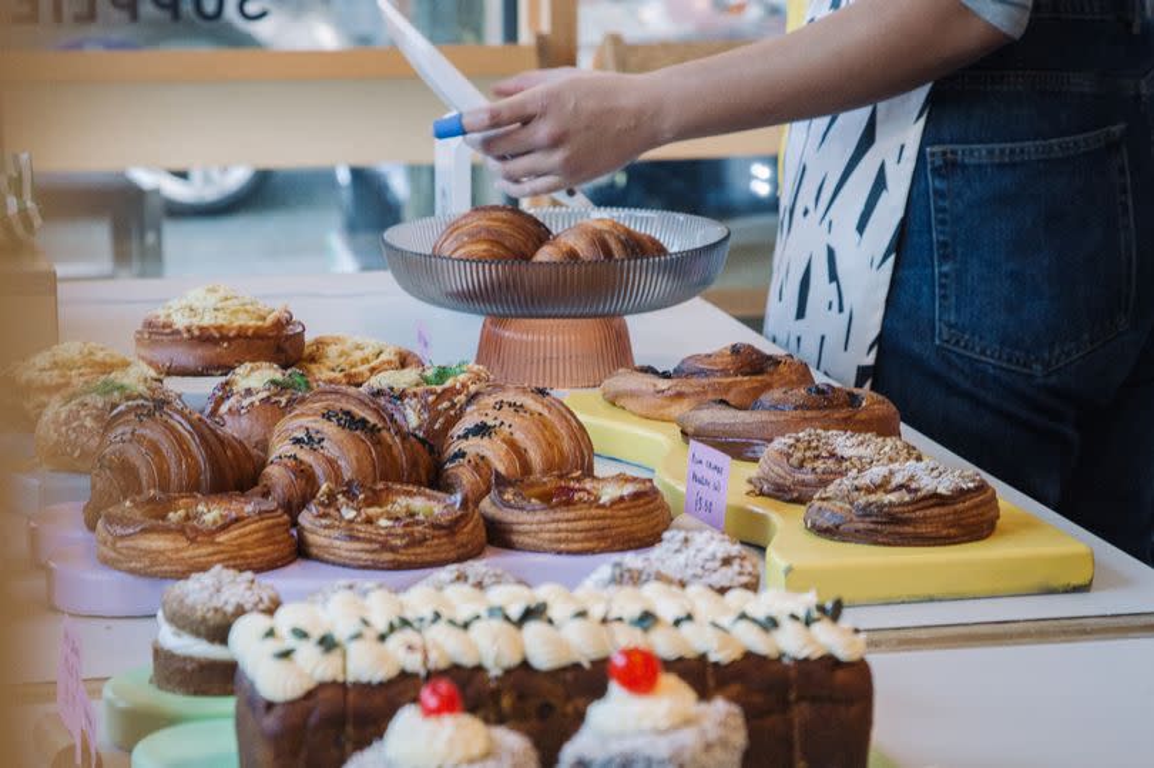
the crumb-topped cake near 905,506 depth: 123.0 centimetres
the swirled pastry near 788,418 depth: 139.1 centimetres
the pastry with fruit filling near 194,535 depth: 116.4 centimetres
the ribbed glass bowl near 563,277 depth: 159.1 centimetres
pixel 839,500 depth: 124.8 centimetres
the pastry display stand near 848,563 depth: 120.8 centimetres
